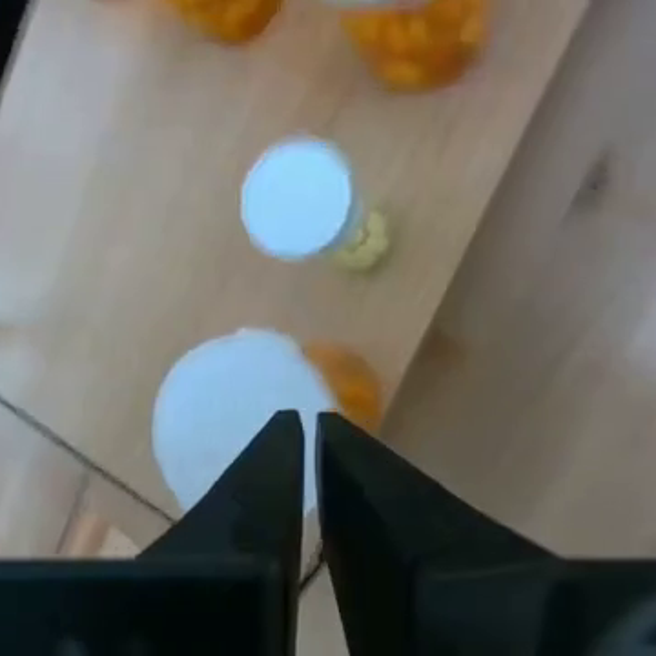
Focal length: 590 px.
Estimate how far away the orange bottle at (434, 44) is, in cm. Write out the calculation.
True span ≈ 3.7 cm
Opposite edges: (360, 49), (485, 41)
Span in the image = √((485 - 360)² + (49 - 41)²) = 125 px
Depth = focal length · true span / span in the image = 590 · 3.7 / 125 = 17.5 cm
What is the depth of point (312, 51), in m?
0.19
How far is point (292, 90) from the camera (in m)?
0.20
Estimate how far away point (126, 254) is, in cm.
22.4
